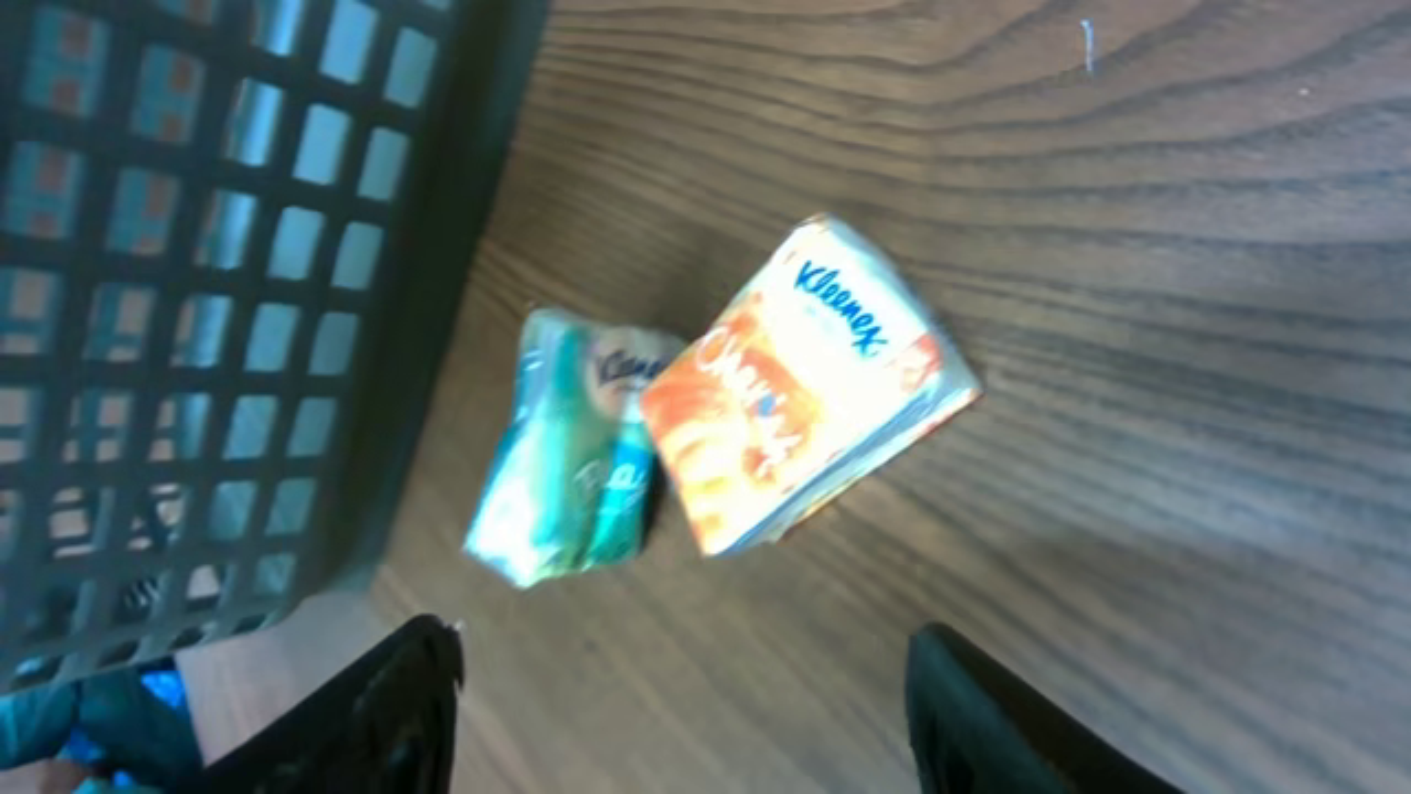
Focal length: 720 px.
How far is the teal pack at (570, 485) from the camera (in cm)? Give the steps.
Real size ~ 7.2 cm
Edge pixels: (545, 578), (613, 327)
Size in pixels = sqrt((613 - 545)**2 + (578 - 327)**2) = 260 px
Distance from the camera = focal length * real size / size in pixels = 720 * 7.2 / 260 = 19.9 cm
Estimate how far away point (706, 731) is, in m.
0.210
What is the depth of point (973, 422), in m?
0.167
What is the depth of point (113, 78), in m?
0.199
